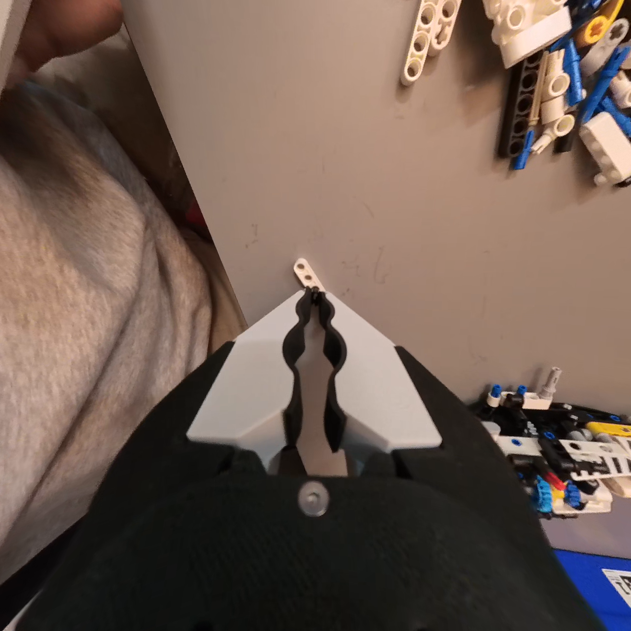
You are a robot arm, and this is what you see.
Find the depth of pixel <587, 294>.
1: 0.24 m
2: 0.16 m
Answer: 2
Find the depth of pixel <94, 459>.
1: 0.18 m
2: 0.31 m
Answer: 1
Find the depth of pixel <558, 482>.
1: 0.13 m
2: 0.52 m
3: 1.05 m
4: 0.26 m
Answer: 1
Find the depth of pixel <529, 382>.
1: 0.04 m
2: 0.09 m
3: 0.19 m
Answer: 3
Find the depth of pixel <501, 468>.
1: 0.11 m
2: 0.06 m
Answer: 2
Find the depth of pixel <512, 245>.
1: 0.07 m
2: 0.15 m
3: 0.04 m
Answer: 2
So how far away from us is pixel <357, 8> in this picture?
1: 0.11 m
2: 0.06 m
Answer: 1
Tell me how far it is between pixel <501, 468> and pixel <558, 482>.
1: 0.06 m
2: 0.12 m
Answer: 2
